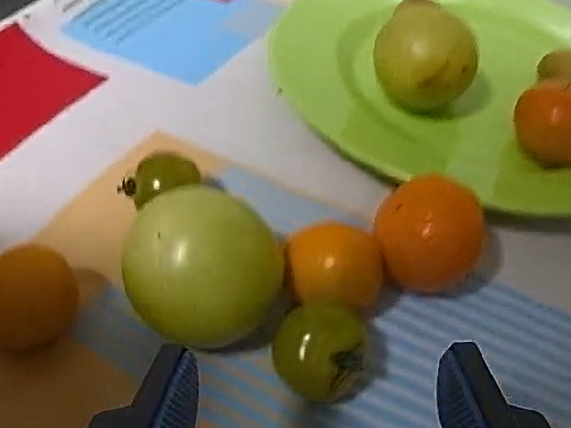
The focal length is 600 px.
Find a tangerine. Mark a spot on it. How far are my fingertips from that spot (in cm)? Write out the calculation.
Where the fingertips would meet: at (321, 360), depth ≈ 12.9 cm
Tangerine: at (430, 226), depth ≈ 19.2 cm
Forward = object depth − fingertip depth = 19.2 − 12.9 = 6.3 cm
Right of the fingertips ≈ 3.6 cm
Down from the fingertips ≈ -2.7 cm
Straight-line distance = √(forward² + right² + down²) = √(6.3² + 3.6² + (-2.7)²) = 7.7 cm
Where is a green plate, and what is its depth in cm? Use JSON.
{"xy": [321, 42], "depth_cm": 30.8}
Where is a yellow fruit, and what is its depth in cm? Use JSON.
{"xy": [24, 297], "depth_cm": 16.6}
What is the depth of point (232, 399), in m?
0.177
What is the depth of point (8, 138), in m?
0.255
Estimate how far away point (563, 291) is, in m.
0.216
